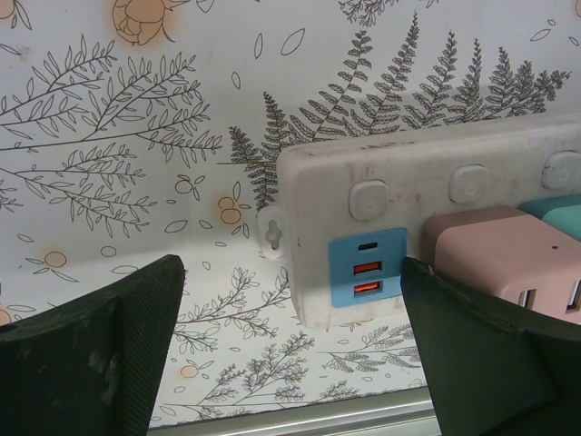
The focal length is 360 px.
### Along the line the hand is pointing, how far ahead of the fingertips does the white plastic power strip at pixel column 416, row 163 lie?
Looks like 2 centimeters.

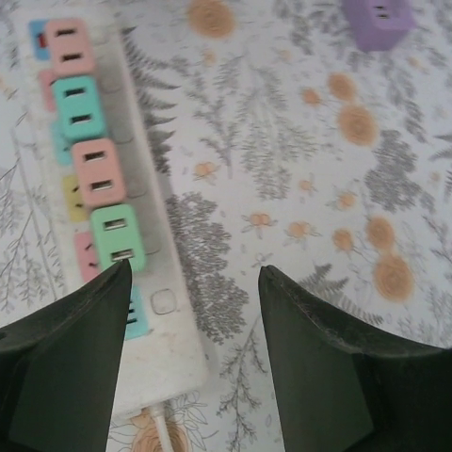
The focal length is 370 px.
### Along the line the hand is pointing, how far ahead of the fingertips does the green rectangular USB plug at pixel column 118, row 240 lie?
Looks like 4 centimeters.

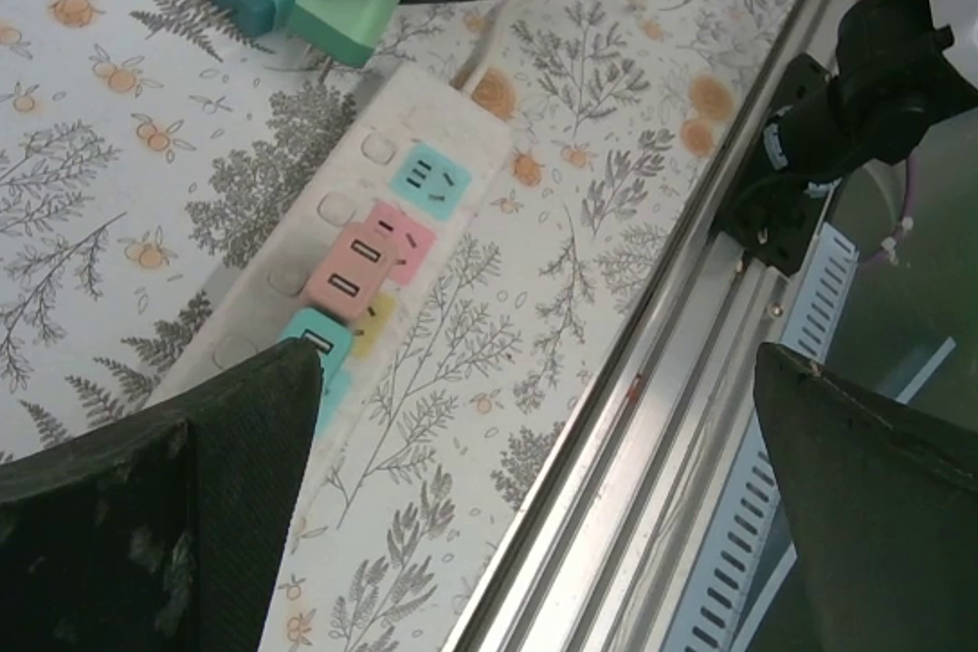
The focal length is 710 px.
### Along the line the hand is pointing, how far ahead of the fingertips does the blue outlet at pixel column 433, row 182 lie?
Looks like 19 centimeters.

